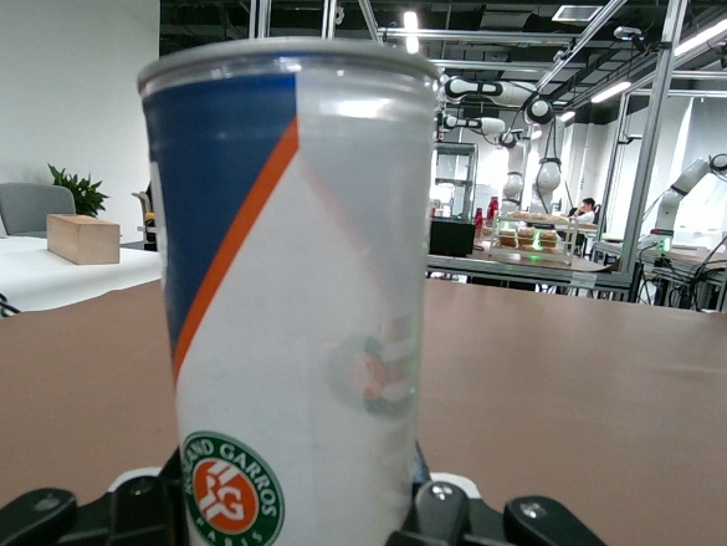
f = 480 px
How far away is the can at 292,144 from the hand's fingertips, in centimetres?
approx. 11.6 centimetres
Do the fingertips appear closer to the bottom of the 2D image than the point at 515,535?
no
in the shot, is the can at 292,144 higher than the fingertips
yes
